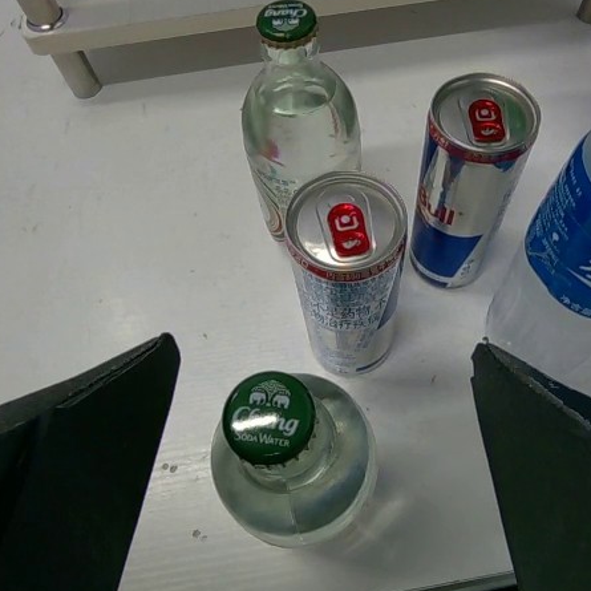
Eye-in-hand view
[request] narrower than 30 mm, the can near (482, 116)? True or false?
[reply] False
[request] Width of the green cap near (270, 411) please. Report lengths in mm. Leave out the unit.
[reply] 26
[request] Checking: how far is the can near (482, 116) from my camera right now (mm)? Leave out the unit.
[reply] 244
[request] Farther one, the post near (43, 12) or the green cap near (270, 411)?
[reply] post
